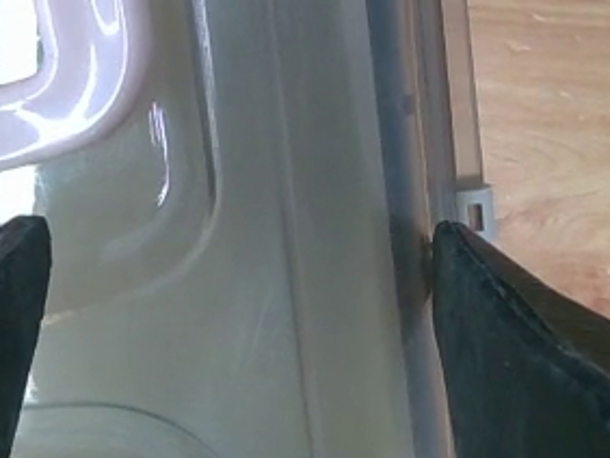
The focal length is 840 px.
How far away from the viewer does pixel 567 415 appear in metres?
0.083

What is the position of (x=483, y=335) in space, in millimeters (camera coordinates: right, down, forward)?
(23, 14, 113)

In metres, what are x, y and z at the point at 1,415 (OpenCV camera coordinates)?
(-0.044, 0.027, 0.123)

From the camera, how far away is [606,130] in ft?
1.125

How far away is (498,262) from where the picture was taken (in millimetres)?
122

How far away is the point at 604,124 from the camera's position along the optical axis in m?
0.342

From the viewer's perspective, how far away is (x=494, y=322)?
10.8cm

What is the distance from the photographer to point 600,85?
1.109 ft

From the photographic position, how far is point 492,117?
1.131 ft

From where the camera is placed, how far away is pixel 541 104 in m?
0.342

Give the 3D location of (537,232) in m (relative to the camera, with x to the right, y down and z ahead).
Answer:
(0.097, 0.001, 0.356)

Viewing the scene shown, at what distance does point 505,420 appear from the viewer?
0.104 m
